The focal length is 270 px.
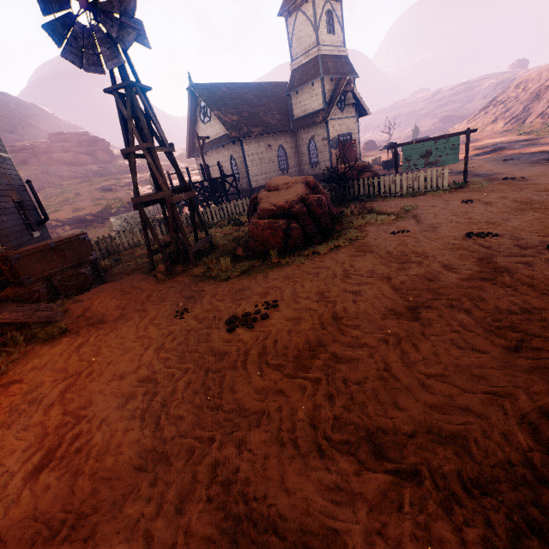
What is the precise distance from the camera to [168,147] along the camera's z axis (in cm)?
859

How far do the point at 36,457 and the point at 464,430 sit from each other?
15.0ft

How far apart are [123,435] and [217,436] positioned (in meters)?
1.23

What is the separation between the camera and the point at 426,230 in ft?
26.0

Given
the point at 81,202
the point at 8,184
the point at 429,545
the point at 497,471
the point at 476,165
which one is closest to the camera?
the point at 429,545

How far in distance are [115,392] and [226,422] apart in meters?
1.96

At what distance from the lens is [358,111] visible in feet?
80.3

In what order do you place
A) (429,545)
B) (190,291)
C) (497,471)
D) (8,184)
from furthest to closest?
(8,184), (190,291), (497,471), (429,545)

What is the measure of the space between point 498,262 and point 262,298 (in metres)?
4.69

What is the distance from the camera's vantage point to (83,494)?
2680 mm

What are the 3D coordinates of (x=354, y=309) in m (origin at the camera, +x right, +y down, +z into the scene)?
(1.39, 0.60, 4.77)

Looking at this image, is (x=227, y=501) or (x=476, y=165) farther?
(x=476, y=165)

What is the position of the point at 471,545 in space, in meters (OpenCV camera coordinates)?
(1.31, 1.80, 1.83)

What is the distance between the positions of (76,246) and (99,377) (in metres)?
5.74

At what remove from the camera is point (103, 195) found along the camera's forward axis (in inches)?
1305

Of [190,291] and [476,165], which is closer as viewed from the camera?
[190,291]

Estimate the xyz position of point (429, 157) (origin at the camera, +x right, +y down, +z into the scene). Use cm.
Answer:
(731, -553, 1296)

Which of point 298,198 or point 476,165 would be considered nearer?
point 298,198

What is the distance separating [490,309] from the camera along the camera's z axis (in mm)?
4047

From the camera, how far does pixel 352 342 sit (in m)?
4.01

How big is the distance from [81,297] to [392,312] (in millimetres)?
7543

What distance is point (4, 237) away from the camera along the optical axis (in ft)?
29.7

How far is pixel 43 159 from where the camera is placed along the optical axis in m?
42.8
